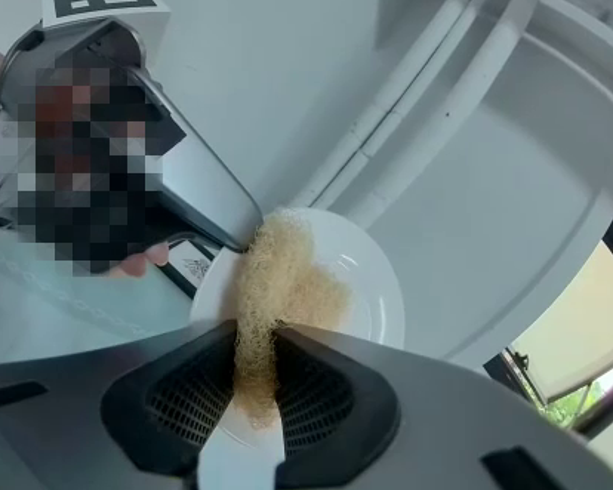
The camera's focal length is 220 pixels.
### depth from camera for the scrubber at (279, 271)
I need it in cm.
11.8 centimetres

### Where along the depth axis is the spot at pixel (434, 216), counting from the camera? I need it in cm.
75.4 centimetres

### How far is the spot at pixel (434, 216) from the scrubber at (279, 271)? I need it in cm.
79.0 centimetres

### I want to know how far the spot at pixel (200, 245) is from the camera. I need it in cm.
43.1 centimetres

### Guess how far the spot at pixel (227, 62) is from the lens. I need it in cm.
50.0 centimetres

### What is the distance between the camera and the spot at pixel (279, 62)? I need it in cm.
60.3 centimetres

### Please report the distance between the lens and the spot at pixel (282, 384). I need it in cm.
10.6 centimetres

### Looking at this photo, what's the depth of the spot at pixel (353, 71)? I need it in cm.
82.4 centimetres

